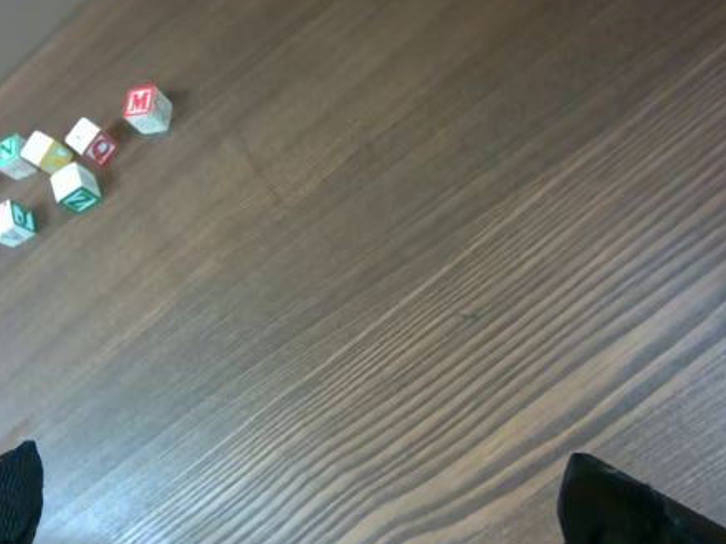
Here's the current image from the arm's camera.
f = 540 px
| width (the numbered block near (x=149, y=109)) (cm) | 4.1 |
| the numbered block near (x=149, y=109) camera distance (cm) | 48.2 |
